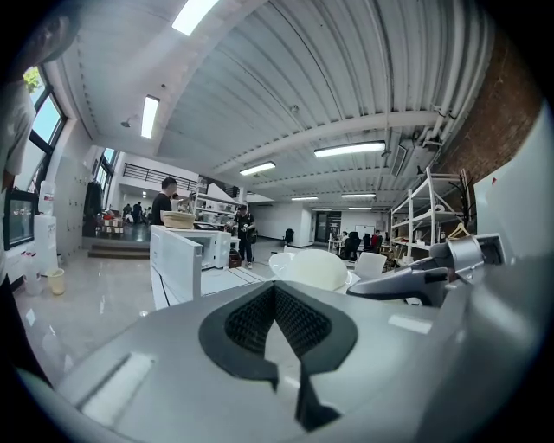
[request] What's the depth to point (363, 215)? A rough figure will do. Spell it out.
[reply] seventeen feet
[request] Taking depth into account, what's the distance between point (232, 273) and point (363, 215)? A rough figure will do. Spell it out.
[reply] twenty feet
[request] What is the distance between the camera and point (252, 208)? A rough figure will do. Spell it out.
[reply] twenty-one feet
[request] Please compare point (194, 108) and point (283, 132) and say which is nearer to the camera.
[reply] point (194, 108)
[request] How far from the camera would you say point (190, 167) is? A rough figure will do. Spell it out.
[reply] eleven feet
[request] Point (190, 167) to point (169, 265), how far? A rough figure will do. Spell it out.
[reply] thirteen feet
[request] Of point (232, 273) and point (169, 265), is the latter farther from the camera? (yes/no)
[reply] no
